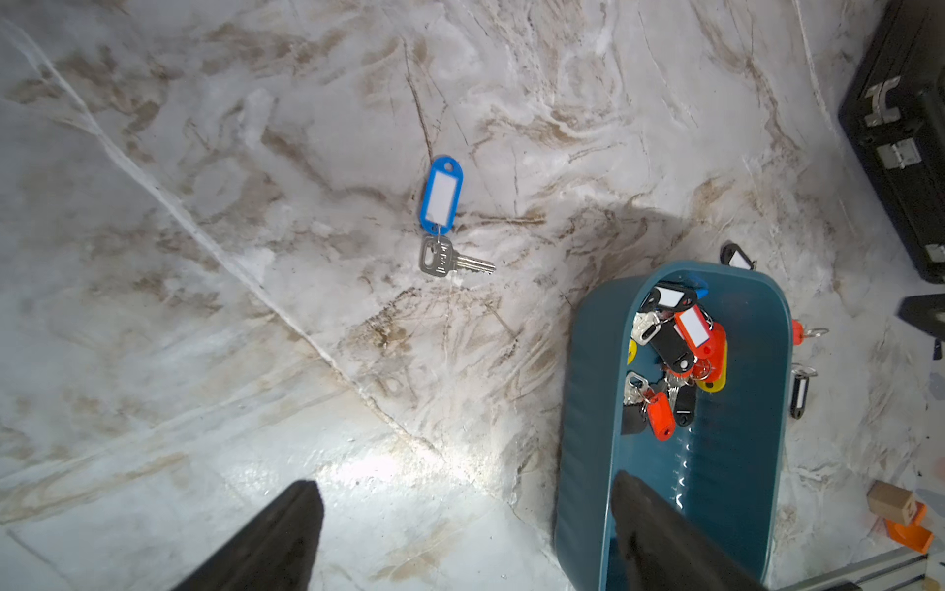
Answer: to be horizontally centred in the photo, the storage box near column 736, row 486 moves left.
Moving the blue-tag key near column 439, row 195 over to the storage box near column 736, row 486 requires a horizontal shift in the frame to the right.
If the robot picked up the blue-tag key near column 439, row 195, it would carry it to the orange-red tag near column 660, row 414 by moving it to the right in the frame.
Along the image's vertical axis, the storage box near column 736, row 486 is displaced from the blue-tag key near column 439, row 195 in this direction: down.
